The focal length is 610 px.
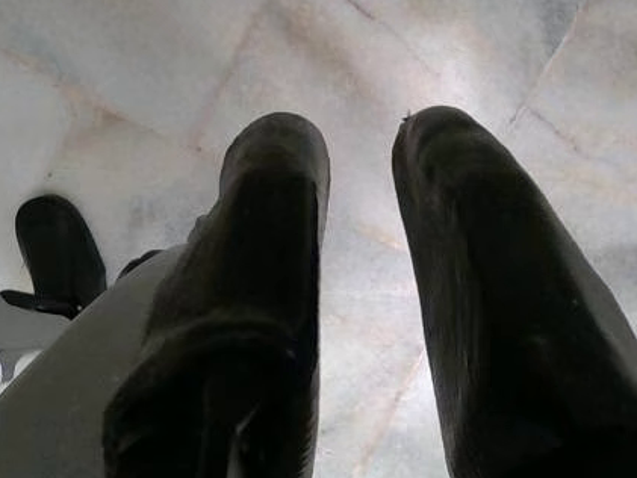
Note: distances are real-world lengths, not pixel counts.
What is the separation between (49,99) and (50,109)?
0.011m

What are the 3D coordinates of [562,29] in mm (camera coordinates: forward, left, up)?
(600, -250, 216)

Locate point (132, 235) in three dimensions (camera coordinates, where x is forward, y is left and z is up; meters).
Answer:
(0.643, 0.194, 0.005)

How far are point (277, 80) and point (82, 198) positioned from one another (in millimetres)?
237

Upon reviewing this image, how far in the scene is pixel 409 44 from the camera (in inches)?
23.77

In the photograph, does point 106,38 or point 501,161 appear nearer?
point 501,161

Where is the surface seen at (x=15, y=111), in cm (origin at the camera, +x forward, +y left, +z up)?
(62.1, 30.7, 13.1)

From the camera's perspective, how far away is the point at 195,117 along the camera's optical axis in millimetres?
620

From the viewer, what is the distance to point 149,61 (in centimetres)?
61.0

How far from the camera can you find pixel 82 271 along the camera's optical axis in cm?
62.5

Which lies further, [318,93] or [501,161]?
[318,93]

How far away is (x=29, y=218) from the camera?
626 mm

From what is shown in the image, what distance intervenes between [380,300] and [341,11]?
0.994 feet

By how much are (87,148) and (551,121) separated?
1.581 feet

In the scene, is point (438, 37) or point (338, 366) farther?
point (338, 366)

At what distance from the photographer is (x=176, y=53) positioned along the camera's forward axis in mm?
608

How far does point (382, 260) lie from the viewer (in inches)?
25.41

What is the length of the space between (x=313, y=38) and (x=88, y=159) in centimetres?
26.2

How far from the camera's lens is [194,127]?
2.039 ft

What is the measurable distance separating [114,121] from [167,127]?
0.054 m

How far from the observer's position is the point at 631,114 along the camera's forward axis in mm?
616
